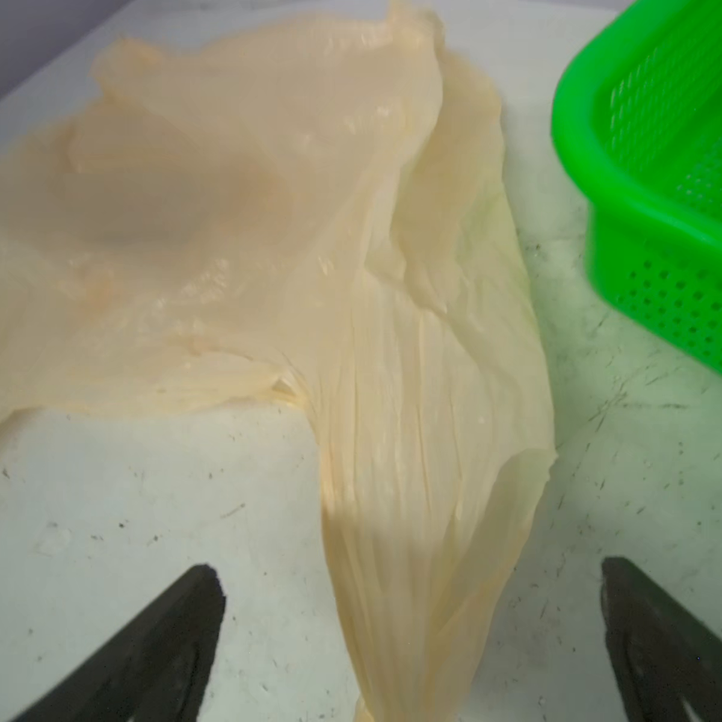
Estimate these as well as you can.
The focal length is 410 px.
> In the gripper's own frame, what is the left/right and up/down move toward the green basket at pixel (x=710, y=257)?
right: 9.8 centimetres / up: 5.4 centimetres
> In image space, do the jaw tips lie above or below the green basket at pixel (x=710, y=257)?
below
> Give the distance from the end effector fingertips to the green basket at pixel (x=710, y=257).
12.8 centimetres
